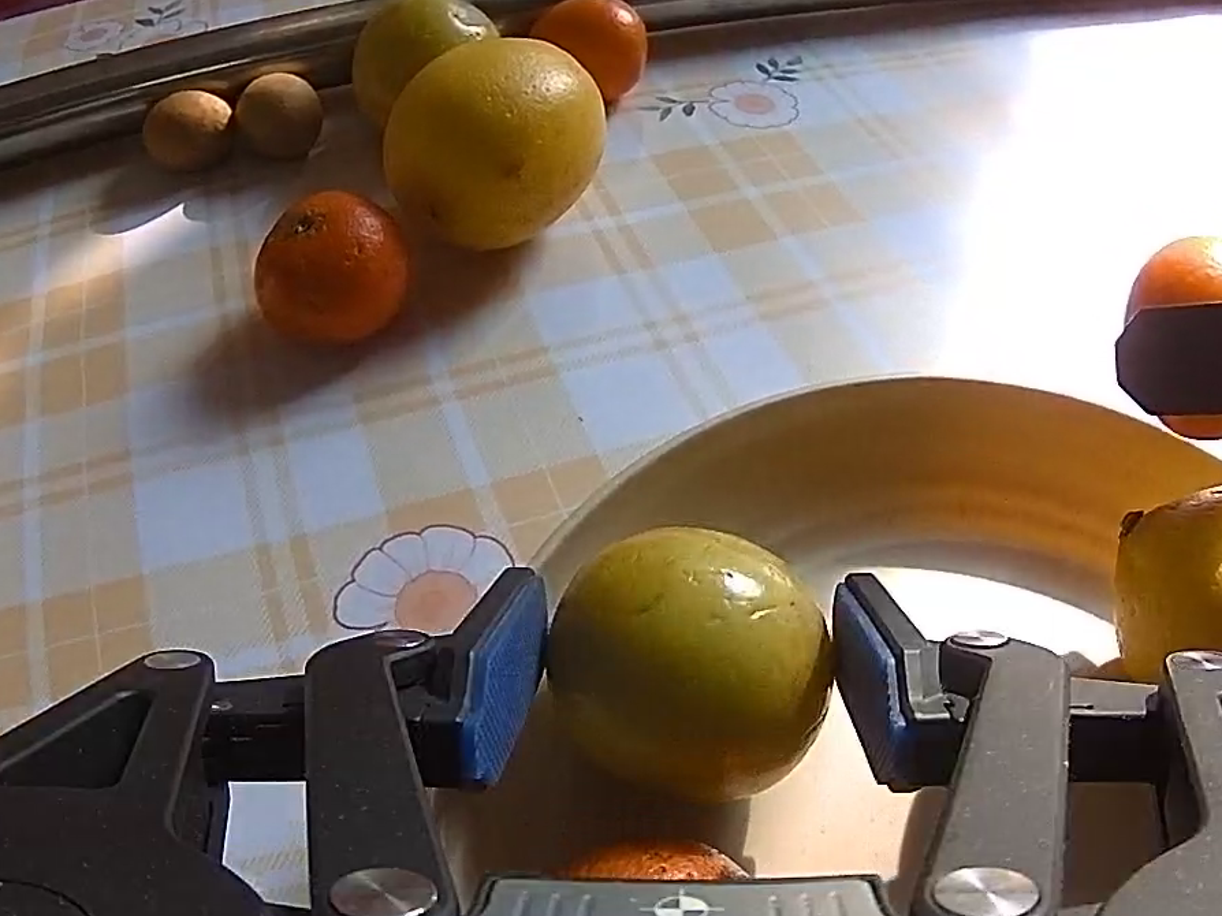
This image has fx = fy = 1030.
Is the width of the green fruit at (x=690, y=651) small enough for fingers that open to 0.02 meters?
no
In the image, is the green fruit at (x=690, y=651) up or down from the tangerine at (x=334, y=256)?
down
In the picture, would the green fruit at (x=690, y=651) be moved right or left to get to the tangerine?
left
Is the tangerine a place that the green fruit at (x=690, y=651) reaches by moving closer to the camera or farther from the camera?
farther
